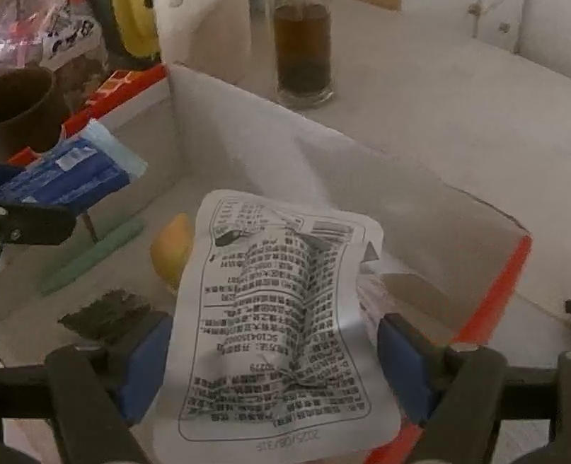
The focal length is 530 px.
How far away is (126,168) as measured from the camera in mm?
246

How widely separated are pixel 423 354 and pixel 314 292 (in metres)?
0.049

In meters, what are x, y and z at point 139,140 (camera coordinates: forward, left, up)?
(0.379, 0.109, 0.068)

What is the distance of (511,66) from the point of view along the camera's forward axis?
0.535 m

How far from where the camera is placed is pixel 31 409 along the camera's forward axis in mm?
83

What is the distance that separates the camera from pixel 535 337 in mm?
321

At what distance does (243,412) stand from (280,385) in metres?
0.012

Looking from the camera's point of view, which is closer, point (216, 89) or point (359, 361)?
point (359, 361)

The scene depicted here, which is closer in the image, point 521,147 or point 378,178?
point 378,178

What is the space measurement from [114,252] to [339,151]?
0.193 m

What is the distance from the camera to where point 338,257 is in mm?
155

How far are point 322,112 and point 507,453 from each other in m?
0.345

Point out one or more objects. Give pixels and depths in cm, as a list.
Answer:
- floppy white pouch (277, 317): 14.2 cm

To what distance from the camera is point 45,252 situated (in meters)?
0.356

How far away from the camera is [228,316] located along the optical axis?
146 millimetres

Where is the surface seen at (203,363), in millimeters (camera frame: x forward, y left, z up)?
(137, 22, -35)

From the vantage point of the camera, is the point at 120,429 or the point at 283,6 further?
the point at 283,6

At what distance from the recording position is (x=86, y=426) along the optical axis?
67mm
